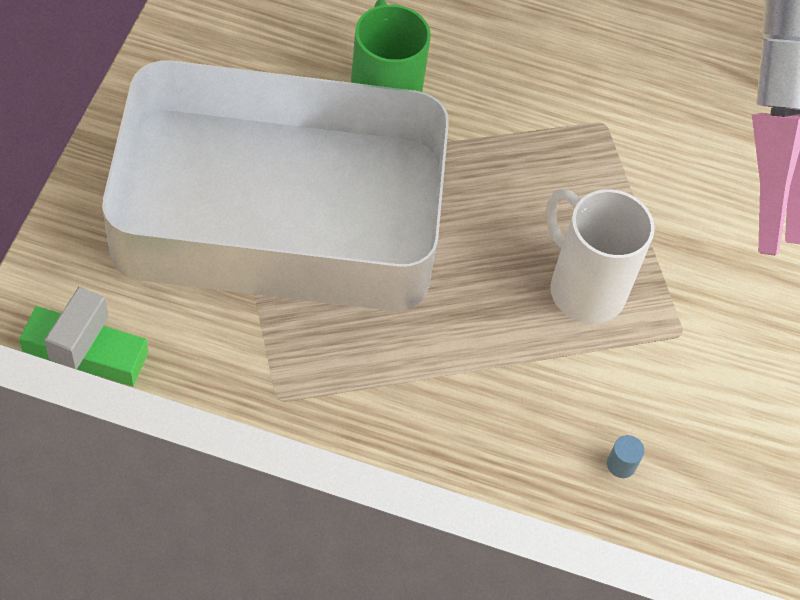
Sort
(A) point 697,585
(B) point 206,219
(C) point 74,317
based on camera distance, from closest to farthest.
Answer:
1. (A) point 697,585
2. (C) point 74,317
3. (B) point 206,219

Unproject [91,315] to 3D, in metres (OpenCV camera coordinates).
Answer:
(-0.264, 0.013, 1.260)

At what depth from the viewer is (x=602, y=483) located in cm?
128.9

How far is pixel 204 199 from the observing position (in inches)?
55.31

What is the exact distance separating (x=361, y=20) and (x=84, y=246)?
33.7 cm

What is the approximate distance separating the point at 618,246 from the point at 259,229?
33.8cm

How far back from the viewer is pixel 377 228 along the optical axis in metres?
1.404

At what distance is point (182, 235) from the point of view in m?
1.382

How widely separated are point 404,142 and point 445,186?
6.4cm

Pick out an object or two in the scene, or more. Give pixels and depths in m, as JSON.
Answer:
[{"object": "block", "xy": [76, 328], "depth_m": 1.252}]

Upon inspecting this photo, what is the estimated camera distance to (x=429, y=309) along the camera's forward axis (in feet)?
4.481

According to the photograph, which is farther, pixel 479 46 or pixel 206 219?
pixel 479 46

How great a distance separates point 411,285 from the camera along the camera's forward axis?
132.9 centimetres

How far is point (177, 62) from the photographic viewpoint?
1395 mm

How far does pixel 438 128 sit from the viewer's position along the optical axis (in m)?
1.421

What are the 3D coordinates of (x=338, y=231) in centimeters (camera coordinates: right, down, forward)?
(-5.9, -6.5, 139.9)

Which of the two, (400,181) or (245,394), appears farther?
(400,181)

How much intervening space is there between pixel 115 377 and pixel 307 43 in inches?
17.04
